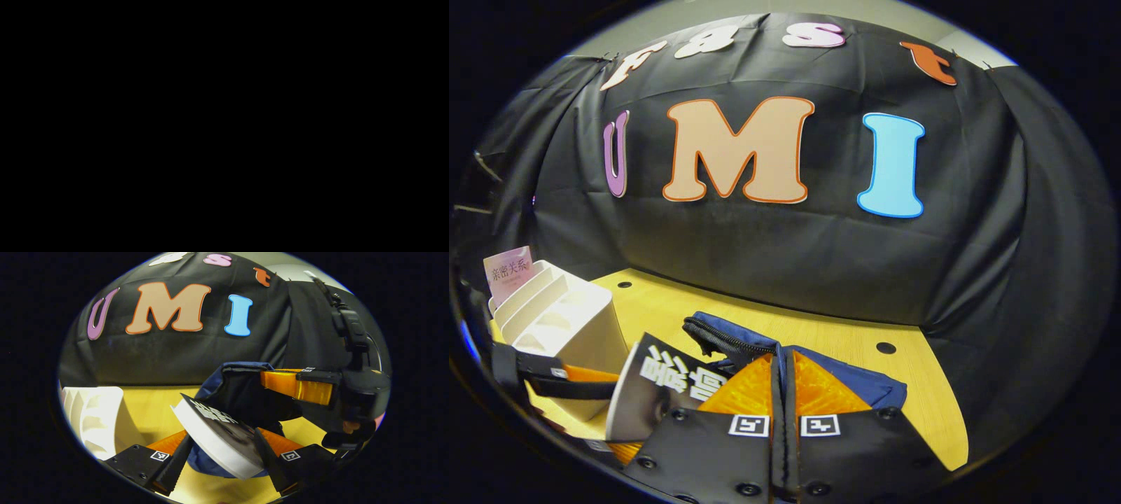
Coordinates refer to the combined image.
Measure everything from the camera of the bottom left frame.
Given the surface at (227,341) and the surface at (178,321), return the one closer to the camera. Answer: The surface at (178,321).
Report the depth value at the surface at (203,378). (in metres) Answer: 0.639 metres.
How much is the distance from the surface at (149,401) to the surface at (139,345) (metres)? Answer: 0.290 metres.
